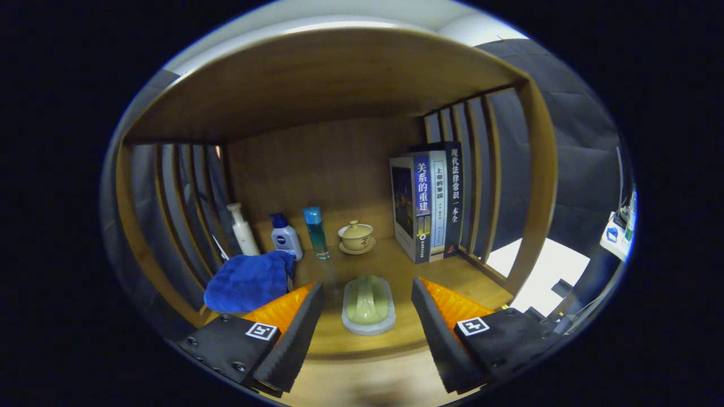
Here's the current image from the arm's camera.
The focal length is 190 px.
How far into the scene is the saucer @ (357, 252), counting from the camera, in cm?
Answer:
43.1
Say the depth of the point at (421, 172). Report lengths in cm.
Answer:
31.5
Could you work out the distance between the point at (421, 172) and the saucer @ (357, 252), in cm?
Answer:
25.7
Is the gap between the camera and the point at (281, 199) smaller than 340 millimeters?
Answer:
no
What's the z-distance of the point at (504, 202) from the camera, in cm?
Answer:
26.6
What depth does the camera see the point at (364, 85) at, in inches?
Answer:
8.5
